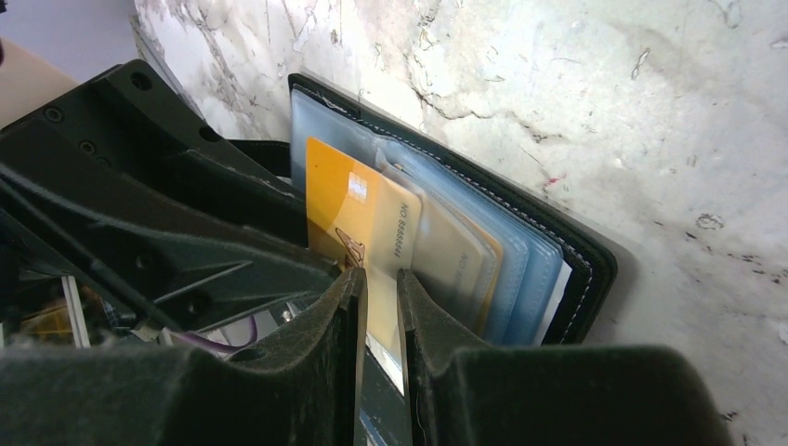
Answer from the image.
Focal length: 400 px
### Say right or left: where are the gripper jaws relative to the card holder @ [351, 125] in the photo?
right

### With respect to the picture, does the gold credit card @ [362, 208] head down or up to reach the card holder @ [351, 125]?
up

